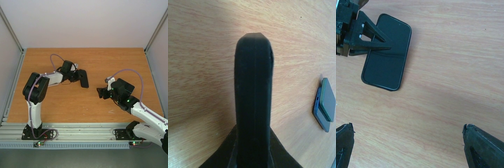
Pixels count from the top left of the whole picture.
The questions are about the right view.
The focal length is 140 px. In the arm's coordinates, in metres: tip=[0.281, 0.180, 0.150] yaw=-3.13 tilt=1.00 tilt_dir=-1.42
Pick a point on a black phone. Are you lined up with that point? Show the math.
Black phone: at (388, 66)
Where the gripper would land, going straight down: (426, 149)
Error right in the picture ≈ -0.061 m
Error up in the picture ≈ 0.143 m
Picture right, in the arm's axes = (cos(yaw), sin(yaw)) = (cos(-3.13), sin(-3.13)) = (-1.000, -0.012)
Picture up, in the arm's axes = (-sin(yaw), cos(yaw)) = (0.012, -1.000)
Move = error right × picture right + error up × picture up = -0.061 × (-1.000, -0.012) + 0.143 × (0.012, -1.000) = (0.063, -0.142) m
New position = tip + move = (0.281, 0.180) + (0.063, -0.142) = (0.344, 0.038) m
Length of the move = √(0.063² + (-0.142)²) = 0.155 m
Lined up (within 0.02 m)? 0.155 ≥ 0.02, so no
